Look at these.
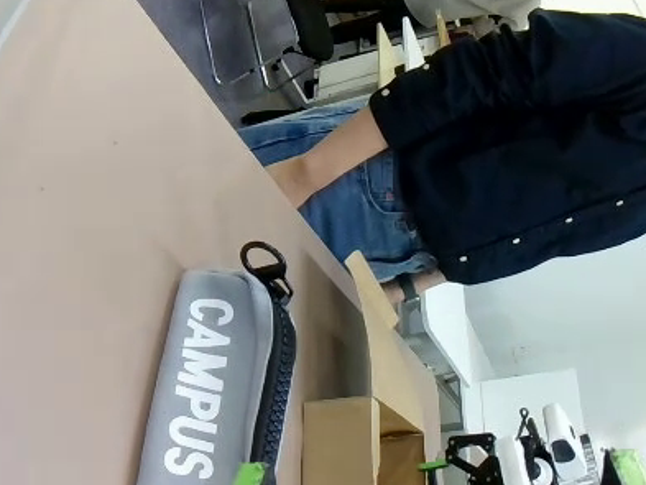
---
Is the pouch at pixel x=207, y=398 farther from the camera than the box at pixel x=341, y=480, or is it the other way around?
The box
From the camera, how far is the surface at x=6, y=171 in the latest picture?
Roughly 34.2 centimetres
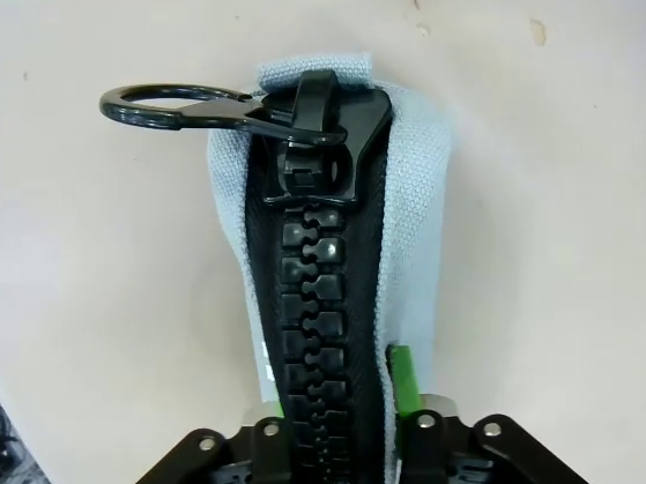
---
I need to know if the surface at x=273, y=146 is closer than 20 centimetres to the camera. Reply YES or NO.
YES
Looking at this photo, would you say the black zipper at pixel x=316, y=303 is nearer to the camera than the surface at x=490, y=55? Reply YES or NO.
YES
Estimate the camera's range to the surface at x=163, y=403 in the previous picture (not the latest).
Roughly 42.0 centimetres
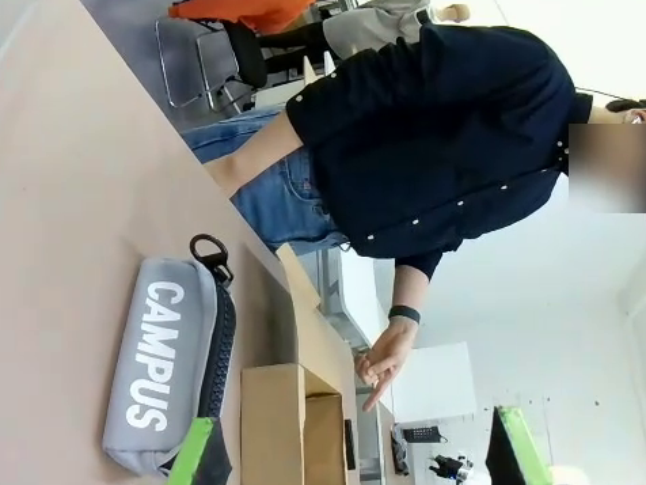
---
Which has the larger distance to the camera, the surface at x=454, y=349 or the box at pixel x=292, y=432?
The surface at x=454, y=349
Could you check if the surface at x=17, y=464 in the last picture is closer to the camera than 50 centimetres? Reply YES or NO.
YES
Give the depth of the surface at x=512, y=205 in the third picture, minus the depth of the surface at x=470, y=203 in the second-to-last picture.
71.4 centimetres
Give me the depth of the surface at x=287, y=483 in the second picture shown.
Roughly 8.3 centimetres
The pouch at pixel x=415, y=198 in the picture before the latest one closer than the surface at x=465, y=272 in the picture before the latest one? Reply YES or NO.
YES
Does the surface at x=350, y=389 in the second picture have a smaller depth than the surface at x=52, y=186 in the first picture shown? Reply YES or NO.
YES
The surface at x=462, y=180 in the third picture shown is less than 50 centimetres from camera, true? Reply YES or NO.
NO
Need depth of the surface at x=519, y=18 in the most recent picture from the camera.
Roughly 243.7 centimetres
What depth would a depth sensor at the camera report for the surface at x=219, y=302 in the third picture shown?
Roughly 45.0 centimetres
